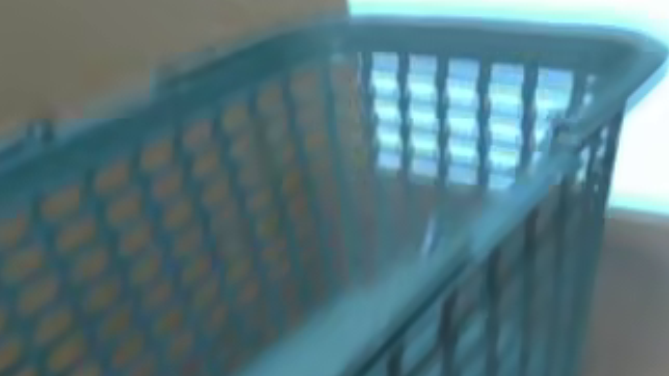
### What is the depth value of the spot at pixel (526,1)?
Looks like 72.3 centimetres.

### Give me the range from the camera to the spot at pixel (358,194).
The spot at pixel (358,194) sits about 59.3 centimetres away.

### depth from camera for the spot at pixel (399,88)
Close to 53.2 centimetres.

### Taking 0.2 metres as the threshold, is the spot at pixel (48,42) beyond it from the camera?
Yes

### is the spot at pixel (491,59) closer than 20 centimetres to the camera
No

